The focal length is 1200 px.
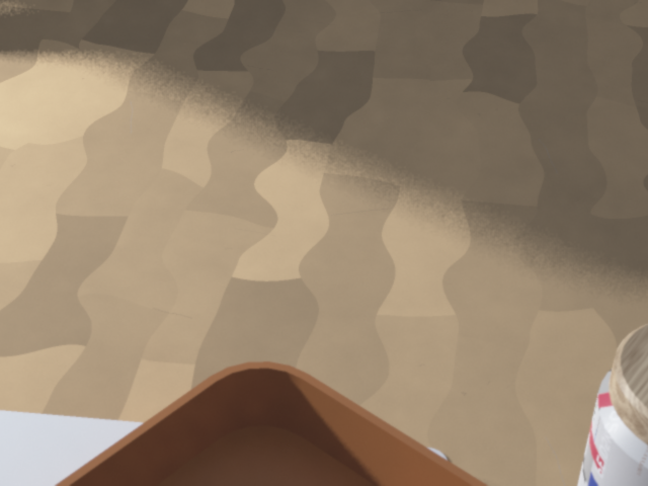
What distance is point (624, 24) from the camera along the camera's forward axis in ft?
2.984

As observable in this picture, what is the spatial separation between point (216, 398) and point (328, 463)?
5.8 centimetres

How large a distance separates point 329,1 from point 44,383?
0.451 metres

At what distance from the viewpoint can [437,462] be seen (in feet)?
1.611

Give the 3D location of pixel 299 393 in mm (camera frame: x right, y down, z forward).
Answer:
(-11, 67, 535)

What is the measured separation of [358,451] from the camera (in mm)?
524

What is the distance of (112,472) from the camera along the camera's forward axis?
49.5 cm

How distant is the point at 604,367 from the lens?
599 mm

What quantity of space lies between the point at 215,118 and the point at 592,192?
245 mm

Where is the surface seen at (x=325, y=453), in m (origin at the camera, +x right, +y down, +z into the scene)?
(0.001, 0.095, 0.542)

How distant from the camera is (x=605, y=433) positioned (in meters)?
0.433

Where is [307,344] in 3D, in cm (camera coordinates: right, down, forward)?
(-0.8, 5.1, 60.7)

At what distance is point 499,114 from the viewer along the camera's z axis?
796mm

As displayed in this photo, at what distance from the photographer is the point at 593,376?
0.594 metres

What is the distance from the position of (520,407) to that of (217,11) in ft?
1.485

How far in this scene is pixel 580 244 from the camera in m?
0.682
